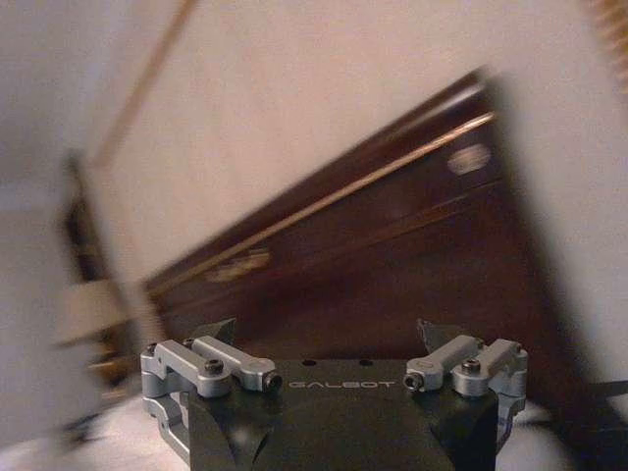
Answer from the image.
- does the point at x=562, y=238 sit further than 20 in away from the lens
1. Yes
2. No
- 1
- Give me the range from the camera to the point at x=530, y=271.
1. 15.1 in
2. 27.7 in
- 2
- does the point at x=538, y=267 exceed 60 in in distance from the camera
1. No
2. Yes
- 1
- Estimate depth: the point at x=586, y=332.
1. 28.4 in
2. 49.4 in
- 1
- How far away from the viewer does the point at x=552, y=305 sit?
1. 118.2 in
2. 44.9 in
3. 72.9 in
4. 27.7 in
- 4
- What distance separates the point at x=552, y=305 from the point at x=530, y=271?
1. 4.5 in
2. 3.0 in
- 2
